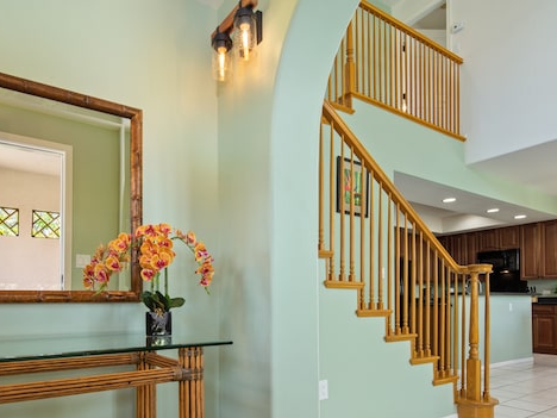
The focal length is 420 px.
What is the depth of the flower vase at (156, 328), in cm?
181.9
